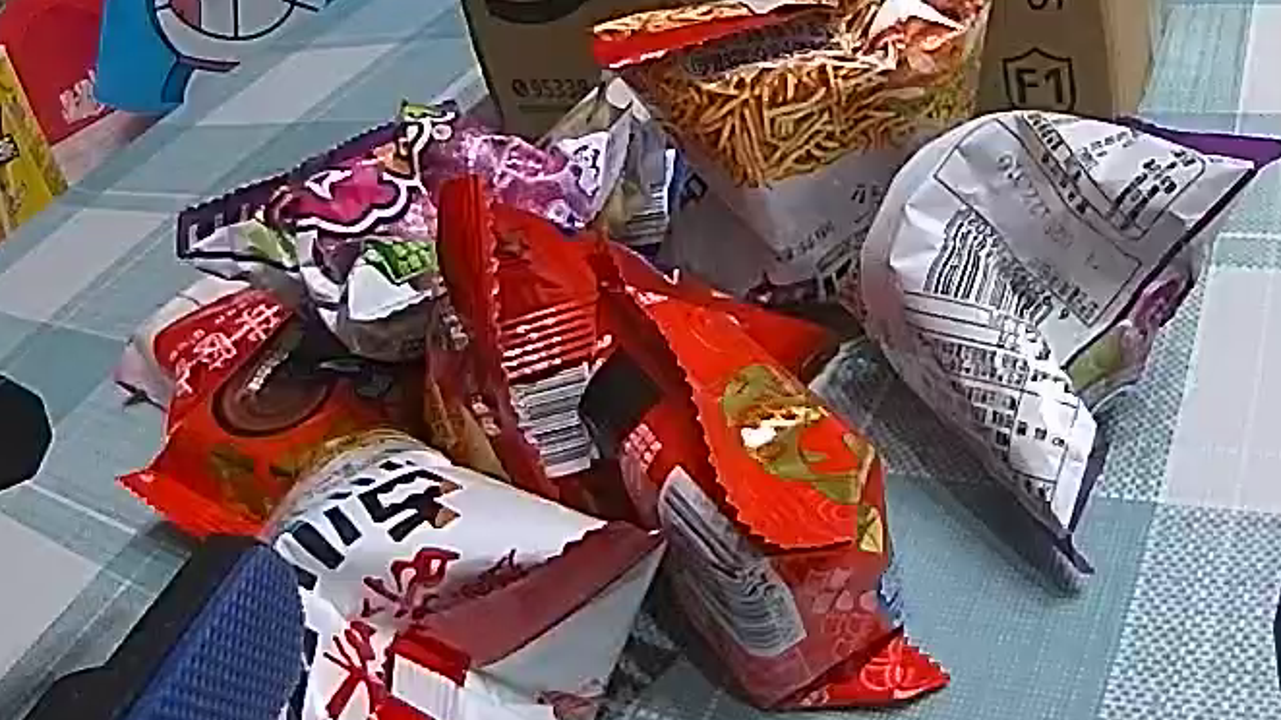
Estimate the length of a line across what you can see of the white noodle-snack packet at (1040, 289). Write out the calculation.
Actual size ≈ 5.8 cm
Opposite edges: (878, 213), (1151, 342)
Size in pixels = √((1151 - 878)² + (342 - 213)²) = 302 px
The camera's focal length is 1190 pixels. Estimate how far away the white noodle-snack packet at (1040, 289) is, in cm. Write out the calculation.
Depth = focal length × actual size / size in pixels = 1190 × 5.8 / 302 = 22.9 cm
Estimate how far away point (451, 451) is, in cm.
22.4
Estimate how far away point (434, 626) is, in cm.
17.5
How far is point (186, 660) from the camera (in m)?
0.086
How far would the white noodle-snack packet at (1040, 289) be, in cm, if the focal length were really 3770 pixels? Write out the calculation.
Depth = focal length × actual size / size in pixels = 3770 × 5.8 / 302 = 72.4 cm
